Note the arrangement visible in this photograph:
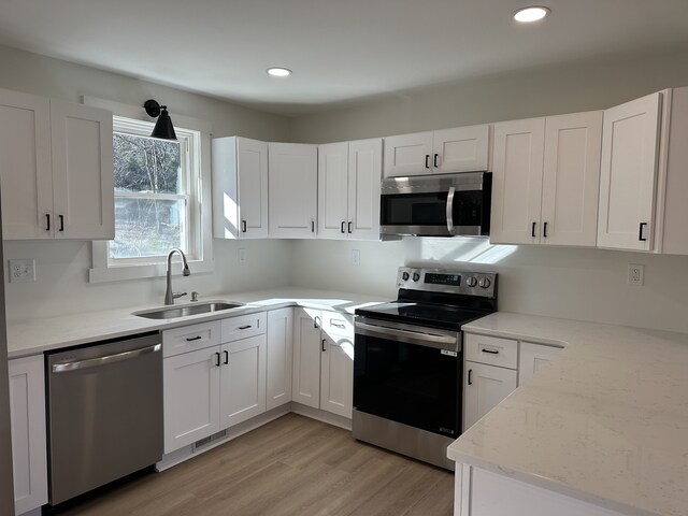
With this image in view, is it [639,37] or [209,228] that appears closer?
[639,37]

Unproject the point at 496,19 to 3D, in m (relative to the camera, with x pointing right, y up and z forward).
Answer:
(0.69, 1.08, 2.14)

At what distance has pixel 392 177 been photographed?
10.6 ft

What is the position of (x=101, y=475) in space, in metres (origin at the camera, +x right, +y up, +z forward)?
(-1.24, -1.12, 2.42)

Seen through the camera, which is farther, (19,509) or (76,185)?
(76,185)

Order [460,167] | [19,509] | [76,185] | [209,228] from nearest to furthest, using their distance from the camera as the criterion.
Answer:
1. [19,509]
2. [76,185]
3. [460,167]
4. [209,228]

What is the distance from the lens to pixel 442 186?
117 inches

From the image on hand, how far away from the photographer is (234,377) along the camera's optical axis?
10.3ft

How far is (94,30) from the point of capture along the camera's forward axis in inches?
91.4

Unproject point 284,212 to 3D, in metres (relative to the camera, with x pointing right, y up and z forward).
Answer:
(-0.47, 0.36, 3.71)

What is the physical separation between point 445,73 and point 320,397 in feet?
7.77

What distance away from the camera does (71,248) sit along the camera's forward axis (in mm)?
2842

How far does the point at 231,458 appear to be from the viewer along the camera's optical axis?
2.95m

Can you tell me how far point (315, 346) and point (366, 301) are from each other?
50cm

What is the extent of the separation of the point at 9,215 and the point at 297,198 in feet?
6.28

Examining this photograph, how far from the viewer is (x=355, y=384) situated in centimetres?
319

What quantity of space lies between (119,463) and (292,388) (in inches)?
53.4

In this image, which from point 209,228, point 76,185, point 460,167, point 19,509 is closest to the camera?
point 19,509

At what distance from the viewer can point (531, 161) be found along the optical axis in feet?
8.94

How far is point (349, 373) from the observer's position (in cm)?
327

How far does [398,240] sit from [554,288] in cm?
115

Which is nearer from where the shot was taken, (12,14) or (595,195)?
(12,14)

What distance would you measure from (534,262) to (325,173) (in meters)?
1.65
